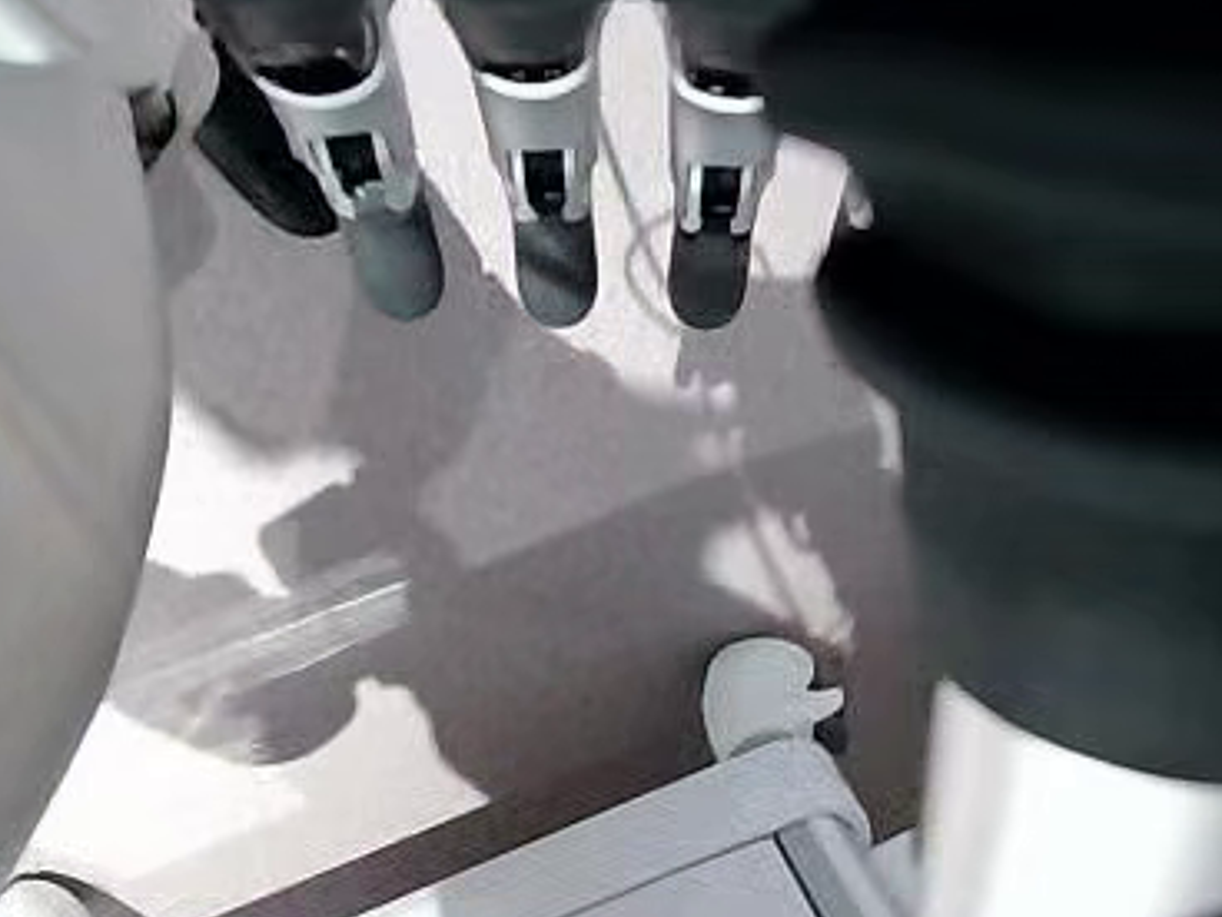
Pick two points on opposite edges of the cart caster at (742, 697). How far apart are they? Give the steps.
Actual span ≈ 8.7 cm
Edges: (703, 708), (812, 679)
Span in the image = sqrt((812 - 703)^2 + (708 - 679)^2) = 113 px
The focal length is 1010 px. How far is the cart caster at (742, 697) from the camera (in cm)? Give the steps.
Depth = focal length * actual span / span in the image = 1010 * 8.7 / 113 = 77.8 cm
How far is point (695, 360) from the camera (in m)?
0.702
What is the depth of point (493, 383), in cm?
68.6
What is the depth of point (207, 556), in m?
0.703
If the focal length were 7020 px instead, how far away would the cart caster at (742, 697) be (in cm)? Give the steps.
Depth = focal length * actual span / span in the image = 7020 * 8.7 / 113 = 540.5 cm
